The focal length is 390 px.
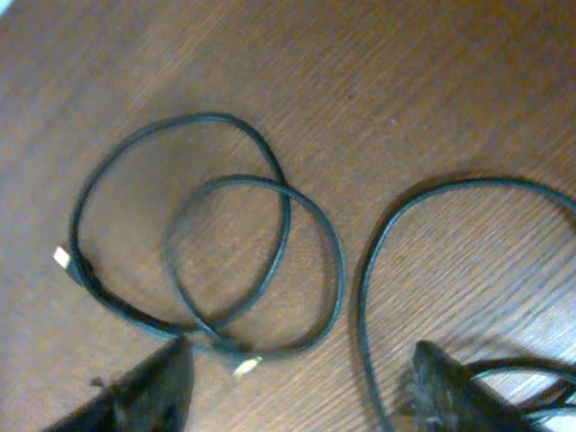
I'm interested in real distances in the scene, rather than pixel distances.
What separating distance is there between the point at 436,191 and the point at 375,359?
10.9 centimetres

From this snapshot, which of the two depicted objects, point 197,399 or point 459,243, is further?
point 197,399

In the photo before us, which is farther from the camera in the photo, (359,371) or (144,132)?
(144,132)

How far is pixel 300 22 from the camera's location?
0.257m

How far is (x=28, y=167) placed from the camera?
30.6 cm

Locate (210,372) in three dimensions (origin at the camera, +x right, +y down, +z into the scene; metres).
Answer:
(-0.052, 0.105, 0.264)

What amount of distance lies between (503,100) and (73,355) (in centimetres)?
33.9

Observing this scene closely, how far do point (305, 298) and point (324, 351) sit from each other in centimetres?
3.5

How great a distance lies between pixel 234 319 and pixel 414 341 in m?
0.116

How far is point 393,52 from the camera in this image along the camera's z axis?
0.242 metres

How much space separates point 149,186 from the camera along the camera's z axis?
0.280 meters

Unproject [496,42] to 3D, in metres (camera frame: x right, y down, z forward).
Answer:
(0.125, -0.104, 0.227)

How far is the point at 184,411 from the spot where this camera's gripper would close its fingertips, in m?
0.030

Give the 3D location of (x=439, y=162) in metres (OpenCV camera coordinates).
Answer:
(0.092, -0.032, 0.233)

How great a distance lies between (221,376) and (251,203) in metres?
0.117

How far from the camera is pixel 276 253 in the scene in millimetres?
254

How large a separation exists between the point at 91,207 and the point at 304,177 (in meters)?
0.160

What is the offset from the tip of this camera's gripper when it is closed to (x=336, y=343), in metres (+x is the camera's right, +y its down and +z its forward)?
(0.027, 0.046, 0.149)

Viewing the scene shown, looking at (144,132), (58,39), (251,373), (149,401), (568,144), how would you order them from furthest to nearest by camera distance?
(58,39) → (144,132) → (251,373) → (568,144) → (149,401)

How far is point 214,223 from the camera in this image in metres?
0.267

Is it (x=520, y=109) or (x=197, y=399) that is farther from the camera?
(x=197, y=399)

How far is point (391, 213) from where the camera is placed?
238mm

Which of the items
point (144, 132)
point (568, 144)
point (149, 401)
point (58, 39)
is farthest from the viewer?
point (58, 39)

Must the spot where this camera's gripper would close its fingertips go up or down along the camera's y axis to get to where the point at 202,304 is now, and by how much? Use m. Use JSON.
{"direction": "down", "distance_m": 0.025}

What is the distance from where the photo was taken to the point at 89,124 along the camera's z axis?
0.294 m

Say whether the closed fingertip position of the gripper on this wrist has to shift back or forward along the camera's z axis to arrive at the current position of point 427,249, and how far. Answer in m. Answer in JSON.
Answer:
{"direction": "forward", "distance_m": 0.138}

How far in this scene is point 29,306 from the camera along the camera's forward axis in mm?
302
